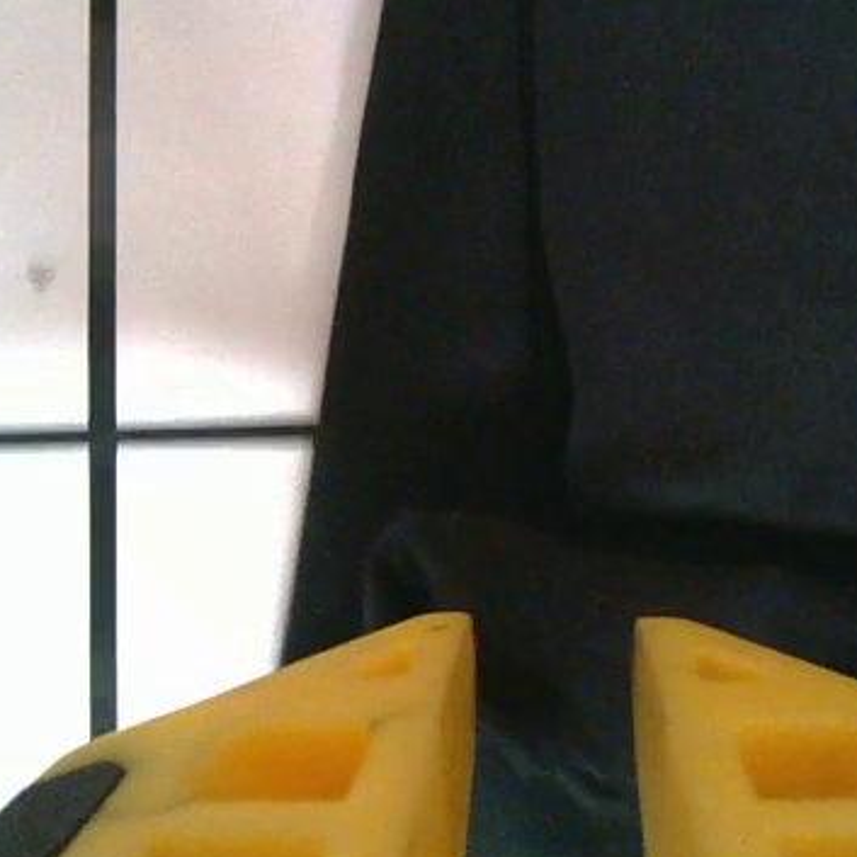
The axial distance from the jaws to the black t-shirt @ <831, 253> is 3 in.
